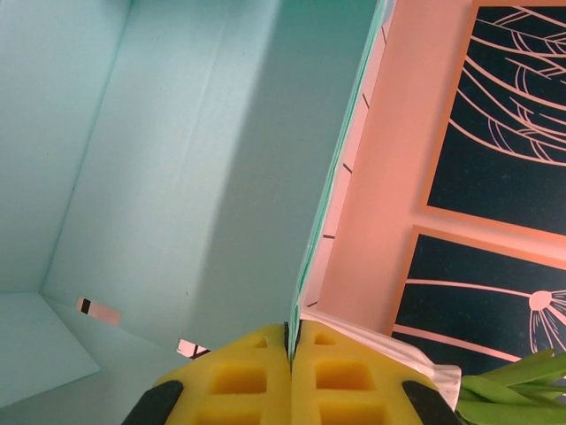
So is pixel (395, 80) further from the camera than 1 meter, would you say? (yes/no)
No

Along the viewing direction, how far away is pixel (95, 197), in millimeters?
157 millimeters from the camera.

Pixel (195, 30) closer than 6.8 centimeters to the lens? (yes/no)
No

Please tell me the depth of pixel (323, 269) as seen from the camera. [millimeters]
Pixel (323, 269) sits about 513 millimeters away.

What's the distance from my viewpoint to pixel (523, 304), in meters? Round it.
Looks like 0.46 meters.

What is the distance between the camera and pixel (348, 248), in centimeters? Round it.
Pixel (348, 248) sits about 55 centimeters away.

